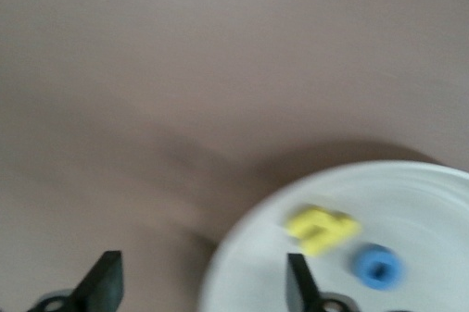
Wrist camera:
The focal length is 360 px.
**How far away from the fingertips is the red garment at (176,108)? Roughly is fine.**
I can't answer that: there isn't a red garment in the photo.

**Give the pixel coordinates of a beige plate.**
(450,220)

